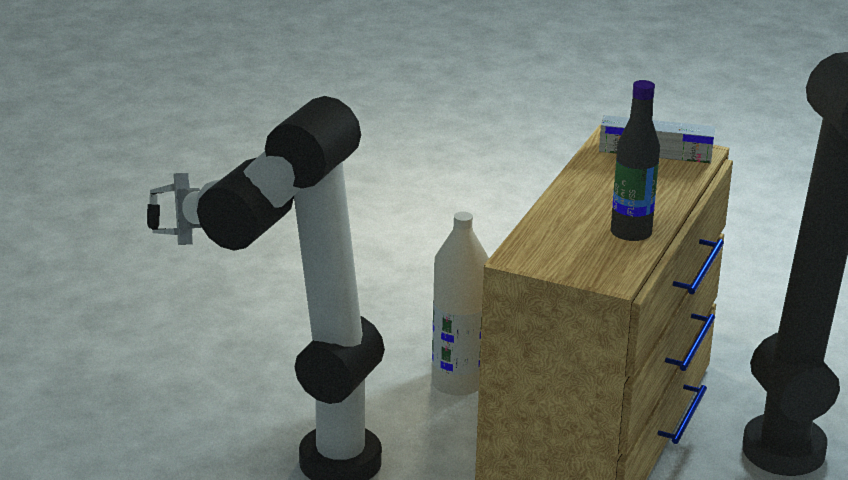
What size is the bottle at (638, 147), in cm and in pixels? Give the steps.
Actual size ≈ 23.7 cm
Endpoints: (630, 240), (644, 80)
Size in the image = √((644 - 630)² + (240 - 80)²) = 161 px
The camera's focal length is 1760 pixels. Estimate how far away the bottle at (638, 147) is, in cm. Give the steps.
Distance from the camera = focal length · actual size / size in the image = 1760 · 23.7 / 161 = 259.1 cm
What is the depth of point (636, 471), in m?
2.59
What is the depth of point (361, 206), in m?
3.45
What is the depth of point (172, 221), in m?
3.38
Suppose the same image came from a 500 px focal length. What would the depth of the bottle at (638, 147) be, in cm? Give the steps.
Distance from the camera = focal length · actual size / size in the image = 500 · 23.7 / 161 = 73.6 cm
